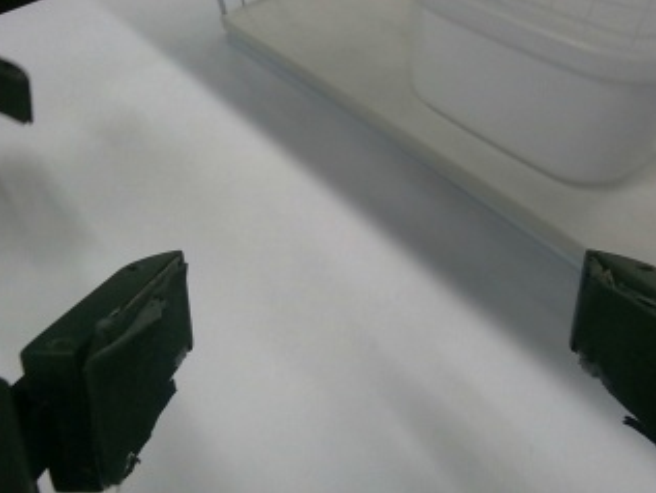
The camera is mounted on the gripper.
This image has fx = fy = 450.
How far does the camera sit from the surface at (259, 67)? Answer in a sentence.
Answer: Its depth is about 29.2 centimetres.
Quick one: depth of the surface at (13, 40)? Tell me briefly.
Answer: 34.1 centimetres from the camera.
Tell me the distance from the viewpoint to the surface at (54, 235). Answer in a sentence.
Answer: I'd say 22.6 centimetres.
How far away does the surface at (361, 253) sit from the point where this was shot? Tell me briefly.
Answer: Approximately 20.1 centimetres.
